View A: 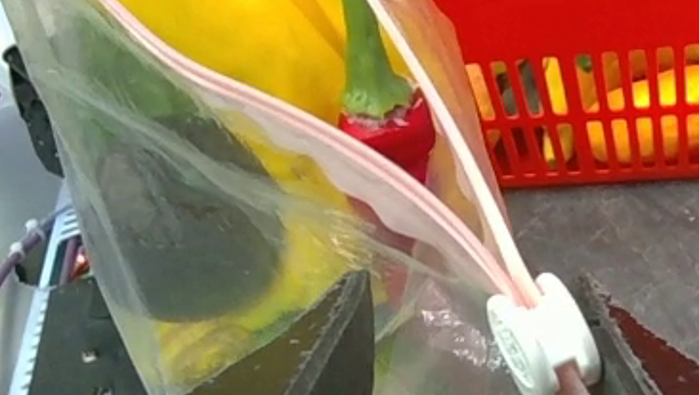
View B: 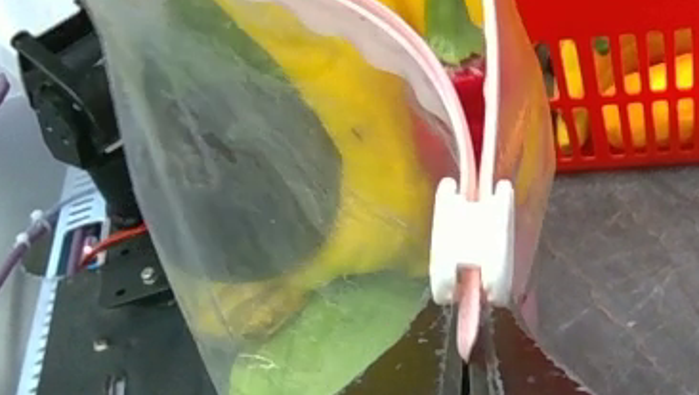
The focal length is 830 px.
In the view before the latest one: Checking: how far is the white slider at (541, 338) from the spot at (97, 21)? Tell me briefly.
Approximately 10.3 cm.
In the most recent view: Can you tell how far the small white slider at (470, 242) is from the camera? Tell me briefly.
About 9.4 cm from the camera.
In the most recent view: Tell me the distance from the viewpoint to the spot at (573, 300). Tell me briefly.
Somewhere near 44.4 cm.
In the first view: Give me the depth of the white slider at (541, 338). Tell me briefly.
Roughly 12.4 cm from the viewpoint.
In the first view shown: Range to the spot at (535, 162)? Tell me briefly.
Approximately 51.3 cm.
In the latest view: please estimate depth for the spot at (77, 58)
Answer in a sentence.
The spot at (77, 58) sits about 51.0 cm away.
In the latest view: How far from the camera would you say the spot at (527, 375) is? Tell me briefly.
Estimated at 9.3 cm.
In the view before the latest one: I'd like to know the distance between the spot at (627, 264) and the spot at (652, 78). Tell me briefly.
Somewhere around 10.8 cm.
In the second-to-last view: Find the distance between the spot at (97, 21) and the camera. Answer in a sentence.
I'd estimate 16.6 cm.
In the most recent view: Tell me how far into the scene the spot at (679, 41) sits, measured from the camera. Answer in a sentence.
It's about 43.5 cm away.
